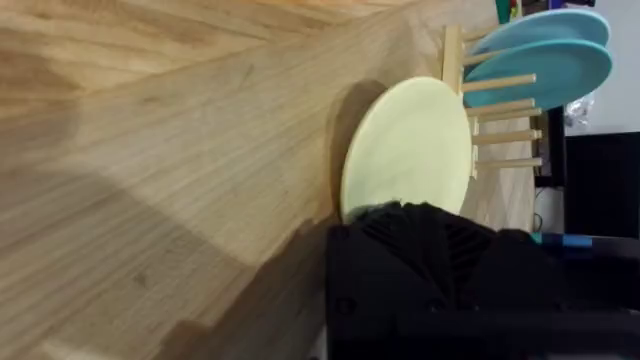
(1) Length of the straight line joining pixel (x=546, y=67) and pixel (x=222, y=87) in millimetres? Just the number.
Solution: 292
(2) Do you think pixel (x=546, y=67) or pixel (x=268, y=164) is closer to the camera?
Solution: pixel (x=268, y=164)
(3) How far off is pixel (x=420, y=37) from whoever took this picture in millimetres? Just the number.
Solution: 285
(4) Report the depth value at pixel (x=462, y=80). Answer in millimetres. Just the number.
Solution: 324
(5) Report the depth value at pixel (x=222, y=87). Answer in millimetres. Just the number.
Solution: 124
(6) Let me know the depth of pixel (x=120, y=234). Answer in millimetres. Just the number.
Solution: 96
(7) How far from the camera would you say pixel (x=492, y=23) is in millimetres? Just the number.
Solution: 543
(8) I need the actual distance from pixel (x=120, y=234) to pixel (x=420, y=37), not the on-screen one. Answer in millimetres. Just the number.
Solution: 264
